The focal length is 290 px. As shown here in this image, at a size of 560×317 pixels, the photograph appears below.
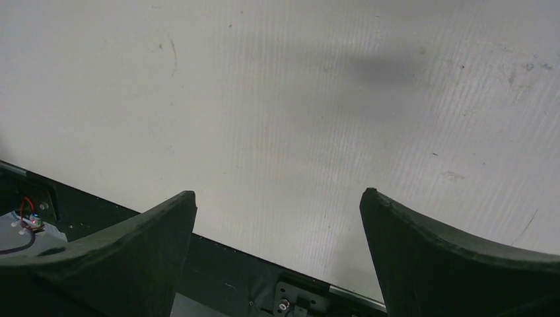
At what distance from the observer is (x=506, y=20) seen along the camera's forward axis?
193 millimetres

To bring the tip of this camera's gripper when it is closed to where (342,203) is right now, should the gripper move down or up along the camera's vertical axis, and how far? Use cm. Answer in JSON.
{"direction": "down", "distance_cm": 3.0}

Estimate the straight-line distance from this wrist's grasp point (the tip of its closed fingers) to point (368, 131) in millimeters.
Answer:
139

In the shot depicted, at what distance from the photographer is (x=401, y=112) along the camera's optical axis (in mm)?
238

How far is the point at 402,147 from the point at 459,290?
197 millimetres

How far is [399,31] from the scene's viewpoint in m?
0.217

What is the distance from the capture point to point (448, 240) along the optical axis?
78 mm

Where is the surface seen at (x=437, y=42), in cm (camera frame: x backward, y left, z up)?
(-21.1, -12.0, 8.6)

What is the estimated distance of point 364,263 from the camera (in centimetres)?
31.2

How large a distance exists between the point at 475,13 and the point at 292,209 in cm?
23.2

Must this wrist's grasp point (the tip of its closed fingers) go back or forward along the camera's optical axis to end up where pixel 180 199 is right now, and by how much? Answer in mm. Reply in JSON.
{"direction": "back", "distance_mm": 23}

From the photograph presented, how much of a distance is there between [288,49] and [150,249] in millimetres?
209

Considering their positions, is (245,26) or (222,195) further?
(222,195)

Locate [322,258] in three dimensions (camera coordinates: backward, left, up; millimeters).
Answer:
(-328, -52, -118)

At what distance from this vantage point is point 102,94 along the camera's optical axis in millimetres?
353

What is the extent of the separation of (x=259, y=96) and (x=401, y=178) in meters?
0.155

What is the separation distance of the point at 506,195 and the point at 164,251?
267mm

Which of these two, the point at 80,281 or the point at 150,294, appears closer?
the point at 80,281

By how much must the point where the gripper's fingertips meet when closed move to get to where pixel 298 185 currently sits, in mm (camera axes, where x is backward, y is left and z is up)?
(-151, -23, -11)

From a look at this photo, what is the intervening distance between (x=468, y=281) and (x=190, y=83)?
11.60 inches

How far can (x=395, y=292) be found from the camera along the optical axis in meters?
0.104

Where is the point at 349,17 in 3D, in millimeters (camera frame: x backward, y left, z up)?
(-226, -58, 112)

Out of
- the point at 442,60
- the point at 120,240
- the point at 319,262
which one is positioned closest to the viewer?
the point at 120,240

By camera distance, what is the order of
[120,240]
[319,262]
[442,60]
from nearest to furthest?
[120,240] → [442,60] → [319,262]

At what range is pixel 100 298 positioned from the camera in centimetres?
7.0

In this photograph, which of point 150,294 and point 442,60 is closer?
point 150,294

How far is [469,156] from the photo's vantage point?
231 millimetres
